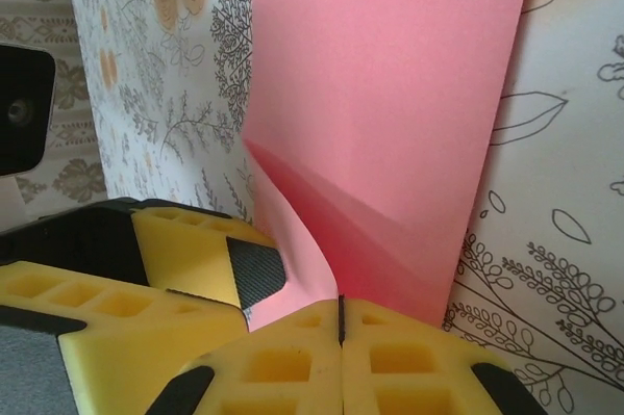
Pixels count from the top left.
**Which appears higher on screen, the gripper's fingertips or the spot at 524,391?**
the gripper's fingertips

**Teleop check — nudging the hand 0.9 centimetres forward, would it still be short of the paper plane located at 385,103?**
yes

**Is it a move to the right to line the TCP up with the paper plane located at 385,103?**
yes

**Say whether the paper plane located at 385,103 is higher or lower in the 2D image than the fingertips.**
higher

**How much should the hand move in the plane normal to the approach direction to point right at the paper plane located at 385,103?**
right by 1.0 centimetres; up by 4.5 centimetres

